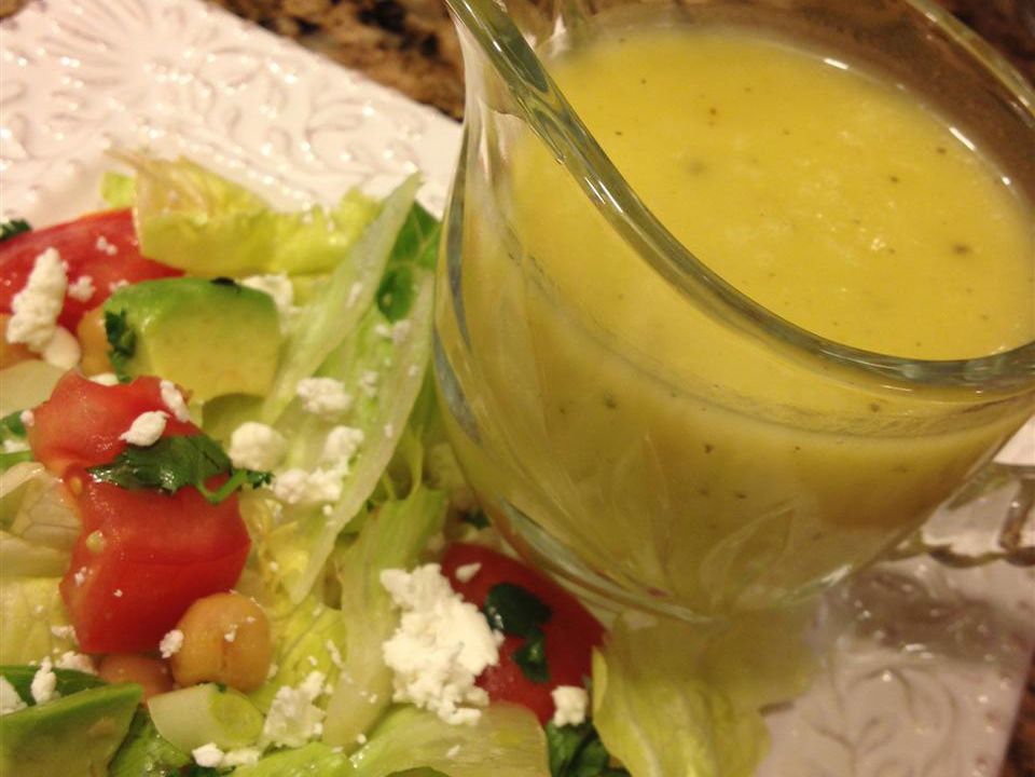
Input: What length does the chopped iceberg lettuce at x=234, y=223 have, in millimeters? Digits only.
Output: 36
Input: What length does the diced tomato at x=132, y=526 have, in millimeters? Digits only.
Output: 28
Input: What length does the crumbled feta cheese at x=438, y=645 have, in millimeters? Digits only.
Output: 17
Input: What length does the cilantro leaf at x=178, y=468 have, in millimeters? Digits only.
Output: 18
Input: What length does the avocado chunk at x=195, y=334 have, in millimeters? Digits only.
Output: 20
